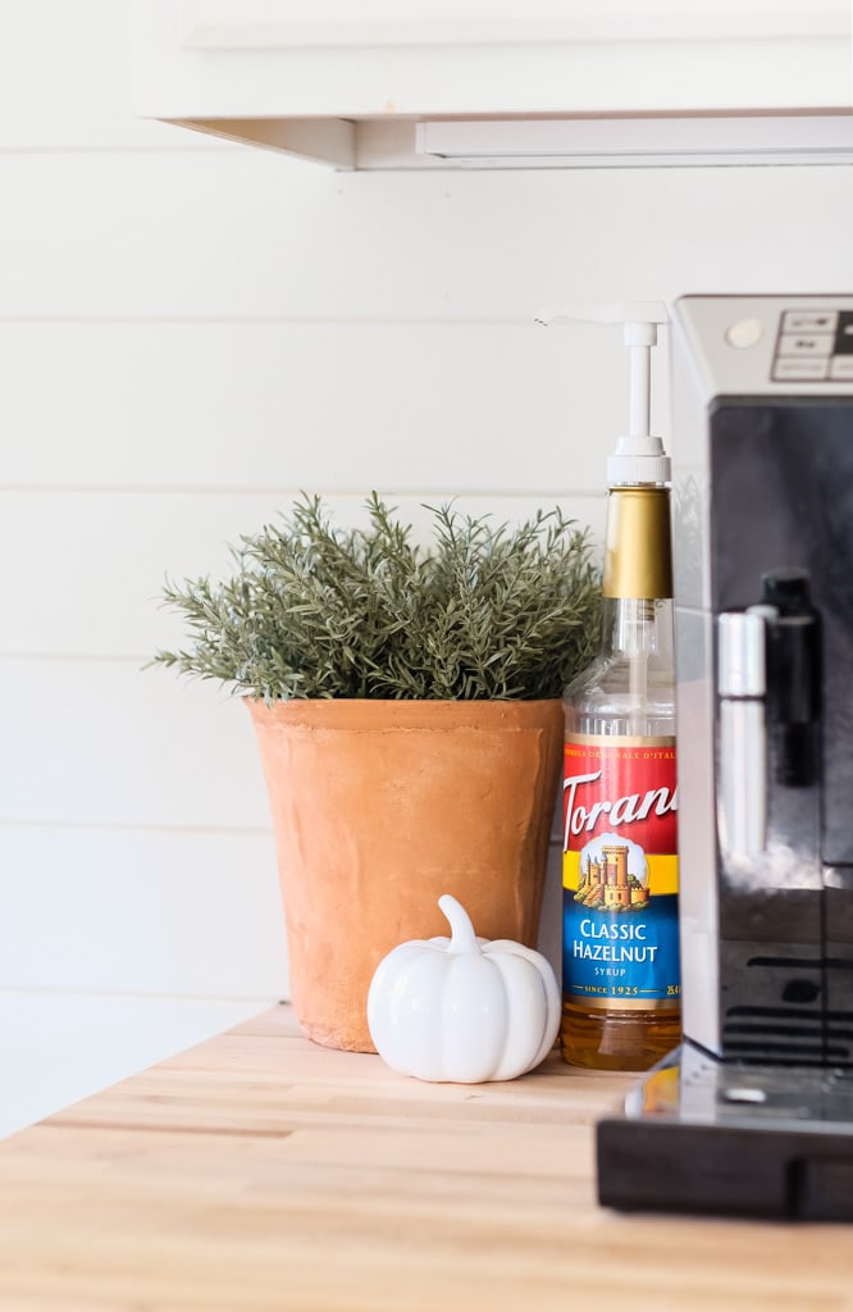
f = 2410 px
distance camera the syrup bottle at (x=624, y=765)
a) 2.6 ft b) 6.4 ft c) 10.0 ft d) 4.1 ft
d
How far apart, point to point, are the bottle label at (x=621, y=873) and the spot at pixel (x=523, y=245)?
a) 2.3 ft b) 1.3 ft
b
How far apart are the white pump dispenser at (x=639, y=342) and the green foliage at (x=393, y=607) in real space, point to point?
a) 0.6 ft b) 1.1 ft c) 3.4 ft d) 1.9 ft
a
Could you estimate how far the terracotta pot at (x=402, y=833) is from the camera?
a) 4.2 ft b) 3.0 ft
a
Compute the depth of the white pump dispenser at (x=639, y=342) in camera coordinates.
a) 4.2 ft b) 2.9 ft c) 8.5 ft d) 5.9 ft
a
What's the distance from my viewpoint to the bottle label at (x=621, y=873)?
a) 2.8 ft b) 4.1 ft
b
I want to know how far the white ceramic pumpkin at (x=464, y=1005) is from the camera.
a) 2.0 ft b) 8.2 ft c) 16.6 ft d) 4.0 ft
d
